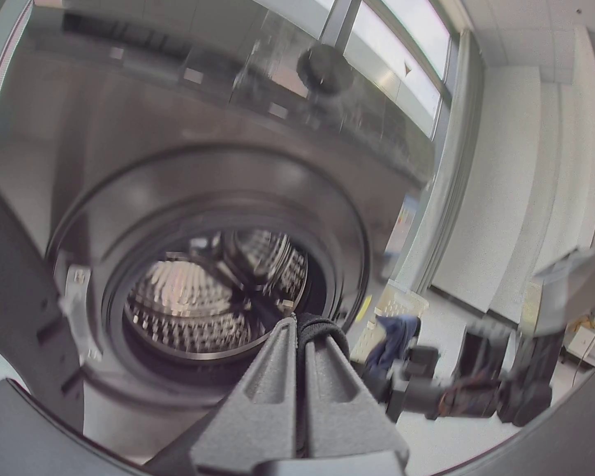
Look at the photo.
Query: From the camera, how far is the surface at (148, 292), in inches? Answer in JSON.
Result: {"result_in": 18.0}
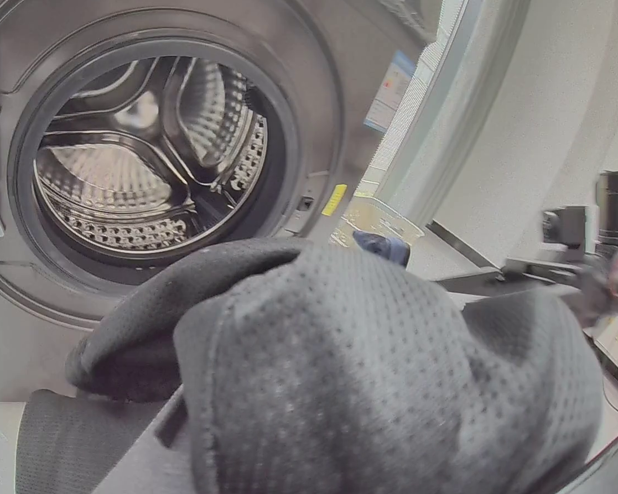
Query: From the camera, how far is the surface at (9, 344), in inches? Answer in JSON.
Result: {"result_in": 9.6}
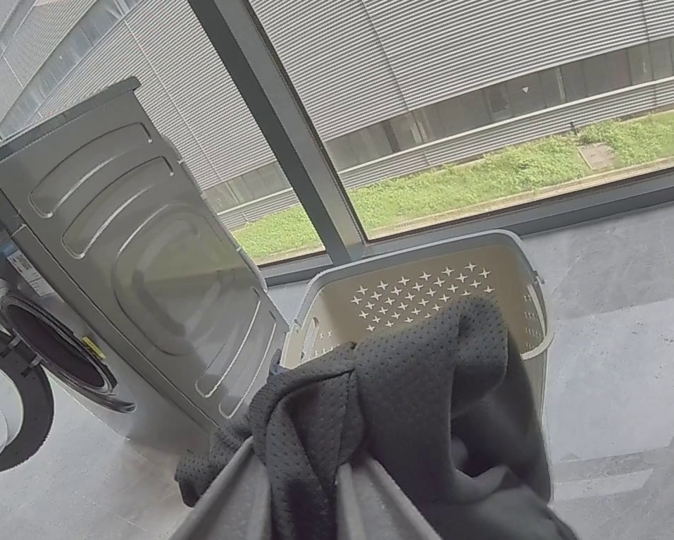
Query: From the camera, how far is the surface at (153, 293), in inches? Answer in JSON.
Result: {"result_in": 24.2}
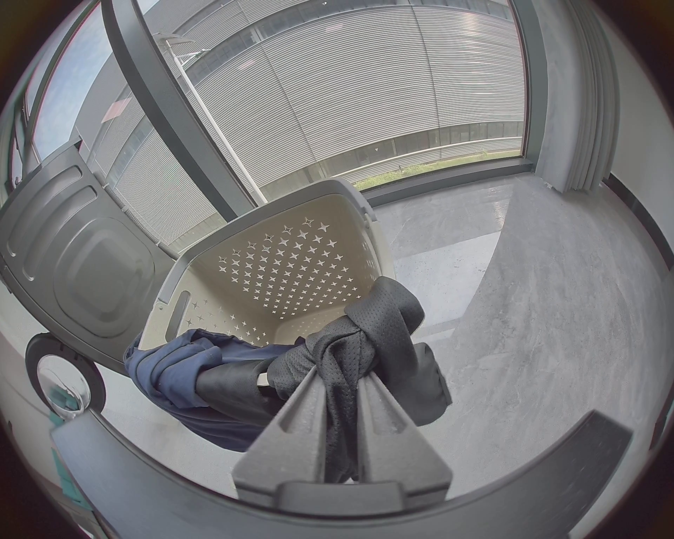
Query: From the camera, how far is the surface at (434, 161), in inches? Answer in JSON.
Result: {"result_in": 27.6}
